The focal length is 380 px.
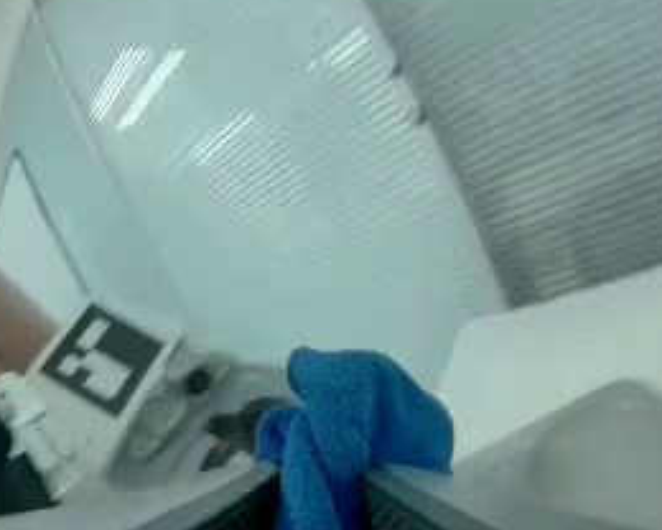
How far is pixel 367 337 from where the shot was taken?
1.017m

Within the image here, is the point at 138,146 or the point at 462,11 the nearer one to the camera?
the point at 462,11

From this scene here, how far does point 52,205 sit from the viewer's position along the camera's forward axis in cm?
160.3

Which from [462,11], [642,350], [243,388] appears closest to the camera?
[243,388]

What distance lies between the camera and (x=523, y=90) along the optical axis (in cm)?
63.7

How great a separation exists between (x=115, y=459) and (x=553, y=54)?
2.656 ft

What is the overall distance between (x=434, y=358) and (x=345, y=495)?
90.8 centimetres

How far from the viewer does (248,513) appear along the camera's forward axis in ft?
0.275

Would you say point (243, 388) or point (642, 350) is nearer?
point (243, 388)

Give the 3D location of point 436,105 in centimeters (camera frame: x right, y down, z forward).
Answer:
(21.0, -31.8, 72.6)

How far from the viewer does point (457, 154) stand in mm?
750

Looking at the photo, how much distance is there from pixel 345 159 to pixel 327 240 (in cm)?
21.2

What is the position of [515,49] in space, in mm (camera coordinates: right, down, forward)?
(333, -392, 612)

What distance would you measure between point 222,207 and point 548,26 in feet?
2.946

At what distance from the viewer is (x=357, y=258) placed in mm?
941

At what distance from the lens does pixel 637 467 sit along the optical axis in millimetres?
133

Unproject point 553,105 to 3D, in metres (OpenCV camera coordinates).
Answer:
(0.406, -0.294, 0.624)

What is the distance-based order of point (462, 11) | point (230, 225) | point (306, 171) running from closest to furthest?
1. point (462, 11)
2. point (306, 171)
3. point (230, 225)

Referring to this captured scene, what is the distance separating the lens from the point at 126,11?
97.0 cm

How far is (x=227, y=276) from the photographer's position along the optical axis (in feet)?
3.885

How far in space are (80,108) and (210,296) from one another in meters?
0.866

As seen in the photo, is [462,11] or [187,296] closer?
[462,11]

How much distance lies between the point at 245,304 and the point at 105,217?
2.414 ft
